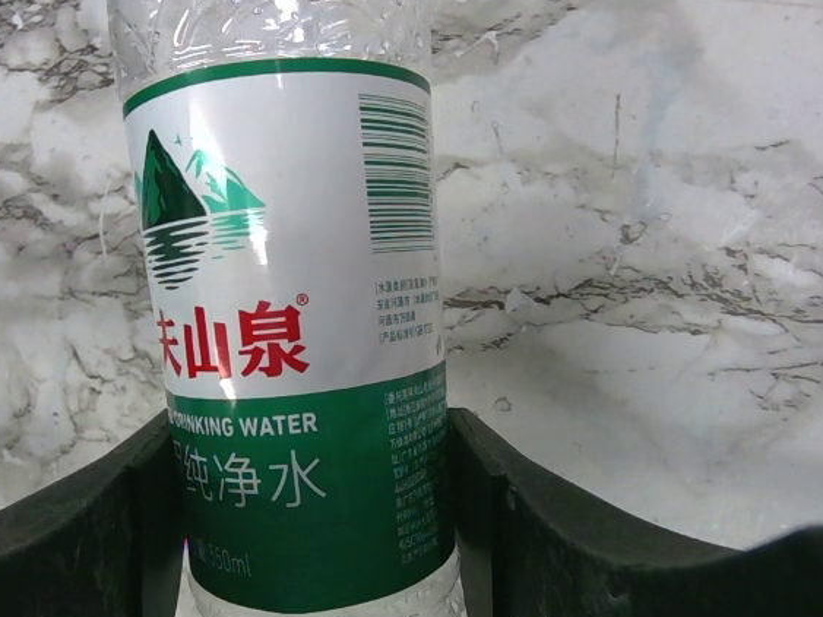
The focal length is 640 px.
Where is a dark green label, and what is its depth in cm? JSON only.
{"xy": [312, 470], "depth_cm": 10.6}
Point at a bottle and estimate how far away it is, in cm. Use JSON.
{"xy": [274, 89], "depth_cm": 9.9}
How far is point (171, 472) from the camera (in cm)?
11.6
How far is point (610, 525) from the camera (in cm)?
7.8
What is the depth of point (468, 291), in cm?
22.8
